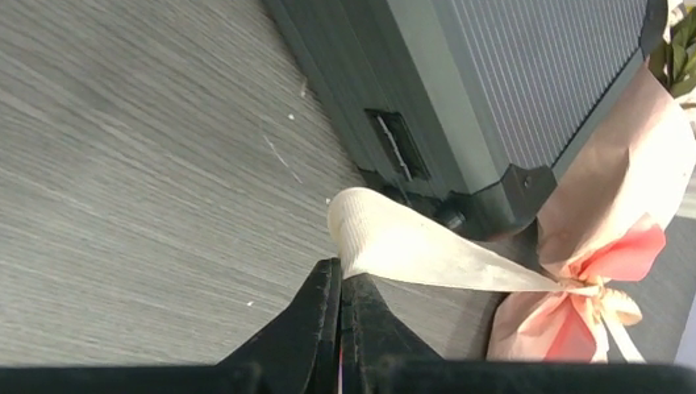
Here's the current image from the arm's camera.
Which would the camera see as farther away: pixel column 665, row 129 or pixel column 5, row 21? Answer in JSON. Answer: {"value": "pixel column 665, row 129"}
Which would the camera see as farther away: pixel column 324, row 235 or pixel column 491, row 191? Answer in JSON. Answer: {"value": "pixel column 324, row 235"}
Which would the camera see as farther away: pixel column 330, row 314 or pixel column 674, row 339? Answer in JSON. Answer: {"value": "pixel column 674, row 339"}
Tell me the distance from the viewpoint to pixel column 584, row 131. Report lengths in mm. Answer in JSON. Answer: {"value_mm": 319}
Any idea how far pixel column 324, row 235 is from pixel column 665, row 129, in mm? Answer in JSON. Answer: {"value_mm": 225}
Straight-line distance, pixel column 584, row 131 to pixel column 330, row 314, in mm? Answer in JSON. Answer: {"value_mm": 264}
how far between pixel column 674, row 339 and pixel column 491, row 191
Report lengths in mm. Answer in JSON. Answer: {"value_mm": 768}
